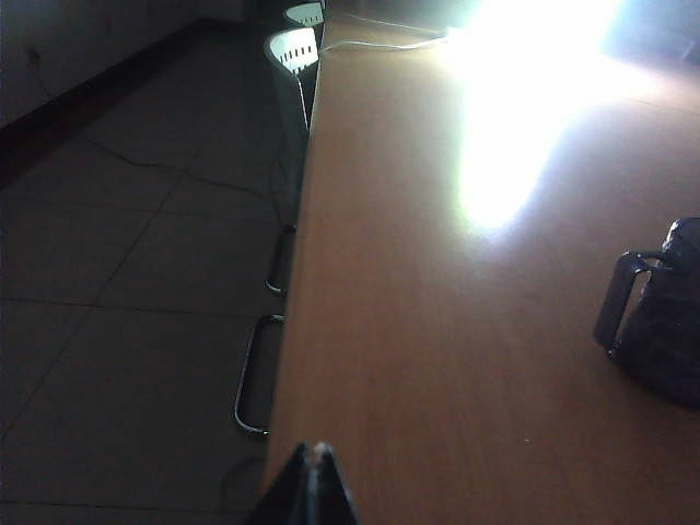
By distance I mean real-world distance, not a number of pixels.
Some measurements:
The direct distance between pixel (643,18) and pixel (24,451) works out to 235.8 centimeters.
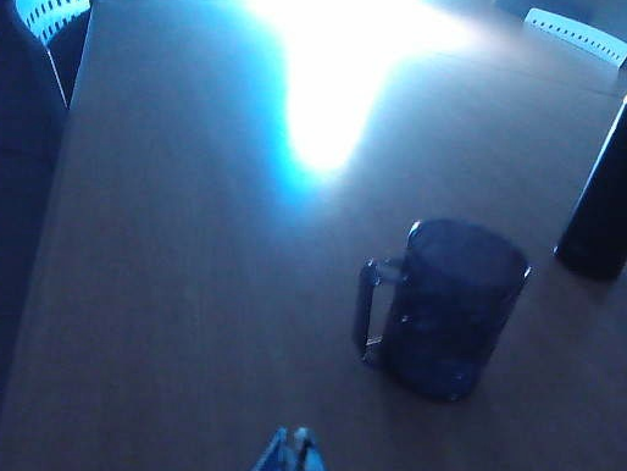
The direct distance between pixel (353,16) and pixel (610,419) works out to 127.0 centimeters.
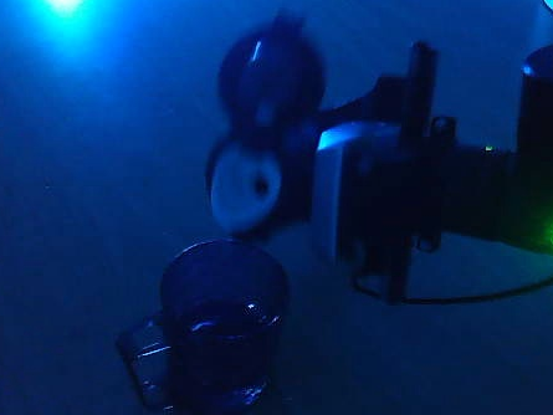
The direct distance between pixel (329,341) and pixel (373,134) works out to 19.1 centimeters.
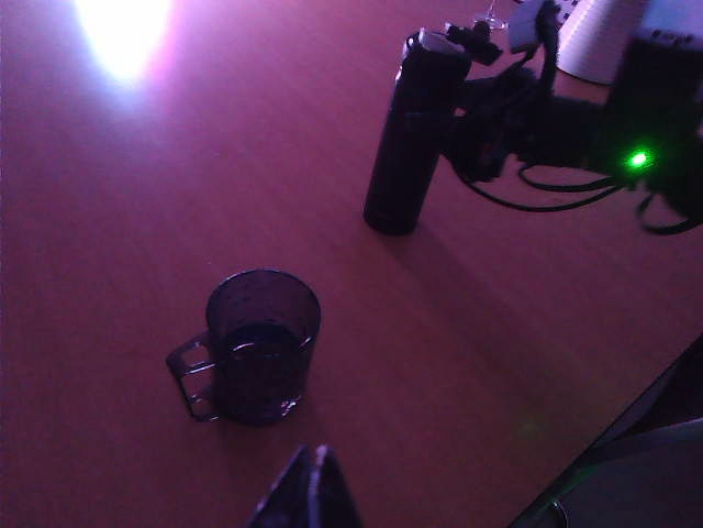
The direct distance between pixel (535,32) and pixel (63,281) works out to 44.8 centimeters.
